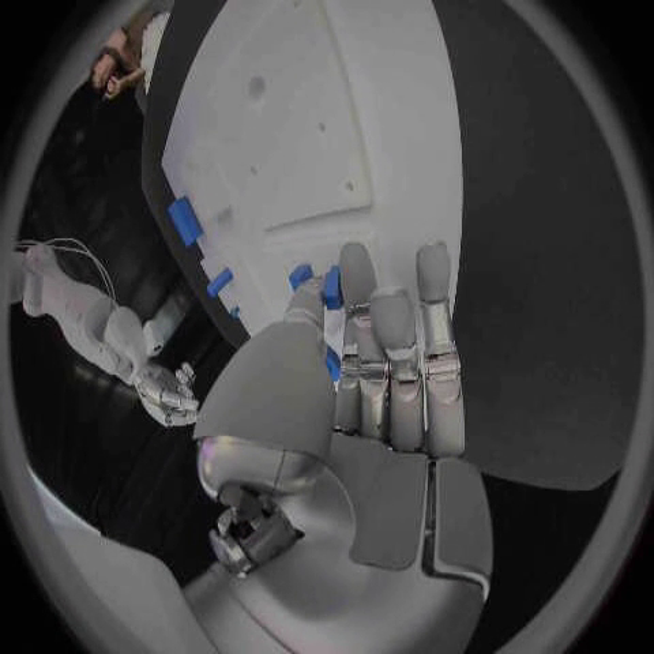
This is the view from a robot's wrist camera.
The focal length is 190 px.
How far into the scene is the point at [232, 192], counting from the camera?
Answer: 0.148 m
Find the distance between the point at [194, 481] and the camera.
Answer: 0.702 m
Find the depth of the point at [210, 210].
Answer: 0.149 m
